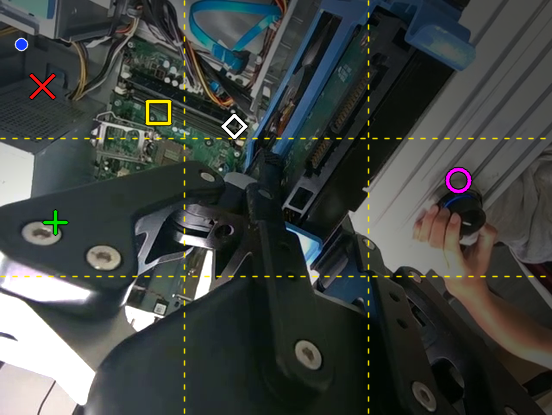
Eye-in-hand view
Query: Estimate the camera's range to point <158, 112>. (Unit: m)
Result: 0.418
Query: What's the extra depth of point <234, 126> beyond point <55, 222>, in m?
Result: 0.348
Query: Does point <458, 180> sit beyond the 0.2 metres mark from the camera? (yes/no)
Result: yes
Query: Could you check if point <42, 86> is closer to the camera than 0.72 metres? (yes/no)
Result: yes
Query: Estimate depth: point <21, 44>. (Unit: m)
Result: 0.383
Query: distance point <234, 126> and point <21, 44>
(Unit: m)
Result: 0.255
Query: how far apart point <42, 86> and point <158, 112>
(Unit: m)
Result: 0.135
